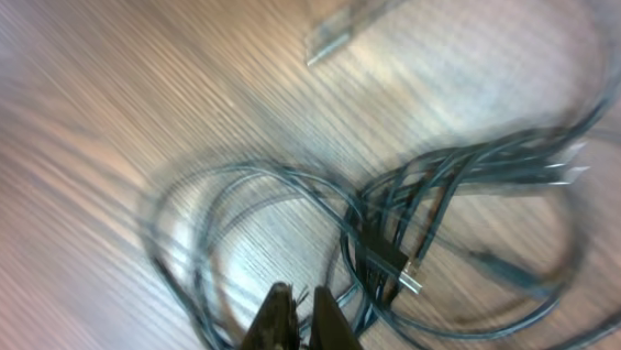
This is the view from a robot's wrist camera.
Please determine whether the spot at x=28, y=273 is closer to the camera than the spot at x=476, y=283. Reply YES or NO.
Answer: NO
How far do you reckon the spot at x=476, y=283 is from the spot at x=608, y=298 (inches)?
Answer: 2.7
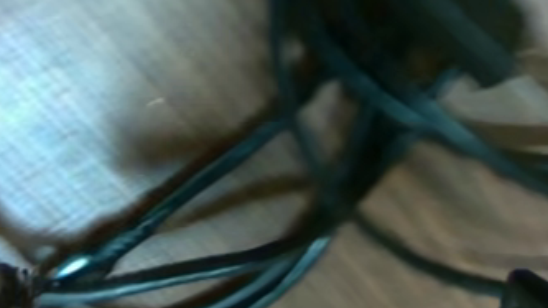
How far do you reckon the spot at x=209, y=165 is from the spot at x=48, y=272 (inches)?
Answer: 2.0
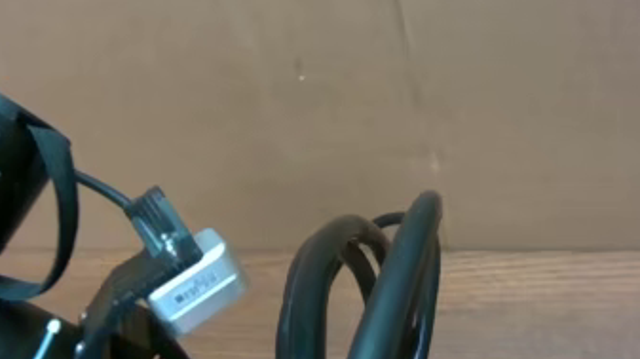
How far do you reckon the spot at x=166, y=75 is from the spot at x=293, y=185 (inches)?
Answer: 6.7
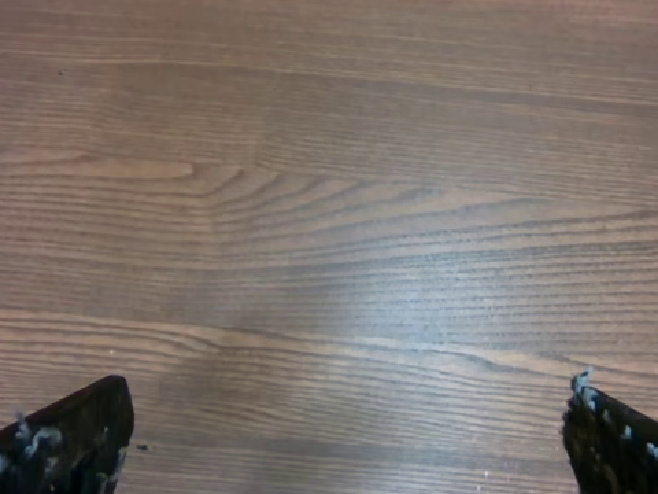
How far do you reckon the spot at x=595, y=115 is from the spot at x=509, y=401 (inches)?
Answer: 9.7
